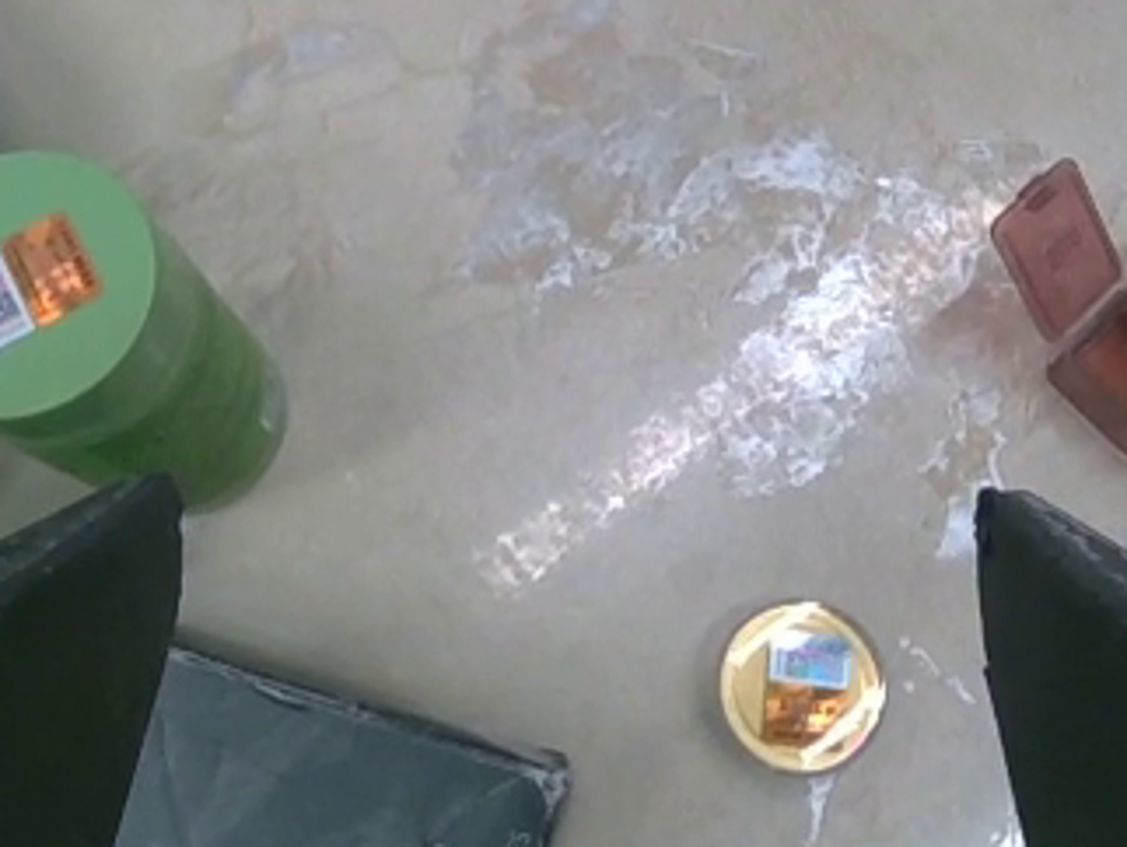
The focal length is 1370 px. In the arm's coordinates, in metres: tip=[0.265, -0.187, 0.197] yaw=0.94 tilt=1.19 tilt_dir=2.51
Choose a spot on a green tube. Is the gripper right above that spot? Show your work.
Green tube: at (40, 309)
Where the gripper would land: (602, 668)
Error right in the picture ≈ -0.095 m
Error up in the picture ≈ 0.049 m
Picture right, in the arm's axes = (cos(yaw), sin(yaw)) = (cos(0.94), sin(0.94)) = (0.590, 0.808)
Picture up, in the arm's axes = (-sin(yaw), cos(yaw)) = (-0.808, 0.590)
Move = error right * picture right + error up * picture up = -0.095 * (0.590, 0.808) + 0.049 * (-0.808, 0.590) = (-0.096, -0.048) m
Goal = tip + move = (0.265, -0.187) + (-0.096, -0.048) = (0.169, -0.235) m
Distance to move = sqrt((-0.096)^2 + (-0.048)^2) = 0.107 m
Lined up (within 0.02 m)? 0.107 >= 0.02, so no
